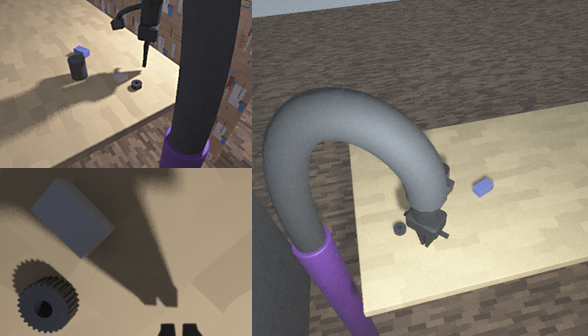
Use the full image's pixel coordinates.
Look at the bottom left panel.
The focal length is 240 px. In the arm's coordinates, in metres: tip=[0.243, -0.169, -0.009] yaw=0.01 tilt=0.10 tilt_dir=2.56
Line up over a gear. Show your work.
Gear: pixel (43, 310)
Where the gripper would land: (178, 316)
Gap right in the image: about -0.081 m
Gap up in the image: about 0.006 m
Image right, in the arm's axes = (cos(yaw), sin(yaw)) = (cos(0.01), sin(0.01)) = (1.000, 0.010)
Image up, in the arm's axes = (-sin(yaw), cos(yaw)) = (-0.010, 1.000)
Move = gap right * image right + gap up * image up = -0.081 * (1.000, 0.010) + 0.006 * (-0.010, 1.000) = (-0.081, 0.005) m
New position = tip + move = (0.243, -0.169) + (-0.081, 0.005) = (0.162, -0.164) m
Distance to move = sqrt((-0.081)^2 + 0.005^2) = 0.081 m
Lined up before moving (within 0.02 m)? 0.081 >= 0.02, so no
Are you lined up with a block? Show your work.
Block: pixel (72, 217)
Where the gripper would land: (178, 316)
Gap right in the image: about -0.053 m
Gap up in the image: about 0.061 m
Image right, in the arm's axes = (cos(yaw), sin(yaw)) = (cos(0.01), sin(0.01)) = (1.000, 0.010)
Image up, in the arm's axes = (-sin(yaw), cos(yaw)) = (-0.010, 1.000)
Move = gap right * image right + gap up * image up = -0.053 * (1.000, 0.010) + 0.061 * (-0.010, 1.000) = (-0.054, 0.060) m
New position = tip + move = (0.243, -0.169) + (-0.054, 0.060) = (0.189, -0.109) m
Distance to move = sqrt((-0.054)^2 + 0.060^2) = 0.081 m
Lined up (within 0.02 m)? 0.081 >= 0.02, so no
